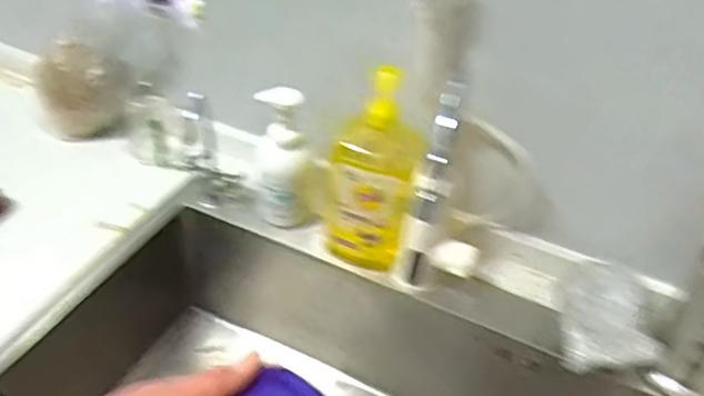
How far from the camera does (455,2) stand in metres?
0.71

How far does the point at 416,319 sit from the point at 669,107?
521 mm

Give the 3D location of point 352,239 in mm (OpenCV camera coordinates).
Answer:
(1, 55, 843)

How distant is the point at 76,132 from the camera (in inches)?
40.55

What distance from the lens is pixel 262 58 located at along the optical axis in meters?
1.26

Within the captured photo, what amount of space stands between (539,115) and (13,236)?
68.6 cm

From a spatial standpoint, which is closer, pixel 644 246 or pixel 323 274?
pixel 644 246

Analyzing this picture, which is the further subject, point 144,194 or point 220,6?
point 220,6

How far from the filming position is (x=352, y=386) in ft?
3.19

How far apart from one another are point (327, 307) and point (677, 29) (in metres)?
0.63

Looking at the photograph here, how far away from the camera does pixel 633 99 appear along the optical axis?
2.294 feet

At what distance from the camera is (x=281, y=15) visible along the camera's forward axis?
1.20m

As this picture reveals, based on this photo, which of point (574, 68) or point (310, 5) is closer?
point (574, 68)

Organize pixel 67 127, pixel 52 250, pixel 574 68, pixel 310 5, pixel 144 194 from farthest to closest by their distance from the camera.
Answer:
pixel 310 5
pixel 67 127
pixel 144 194
pixel 52 250
pixel 574 68

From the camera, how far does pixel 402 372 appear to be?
107.4cm

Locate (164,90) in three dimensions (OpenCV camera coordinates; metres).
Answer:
(-0.319, -0.183, 1.097)

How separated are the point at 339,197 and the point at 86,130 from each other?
479 millimetres

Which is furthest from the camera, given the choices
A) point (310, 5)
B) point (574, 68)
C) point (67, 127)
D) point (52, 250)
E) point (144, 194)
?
point (310, 5)

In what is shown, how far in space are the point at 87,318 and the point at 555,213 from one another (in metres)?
0.59

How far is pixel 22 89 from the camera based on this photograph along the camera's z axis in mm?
1277

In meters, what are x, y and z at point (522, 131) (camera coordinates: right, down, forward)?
(0.201, -0.078, 0.760)

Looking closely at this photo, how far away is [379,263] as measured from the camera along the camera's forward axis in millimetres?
867

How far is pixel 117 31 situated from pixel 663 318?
2.708ft
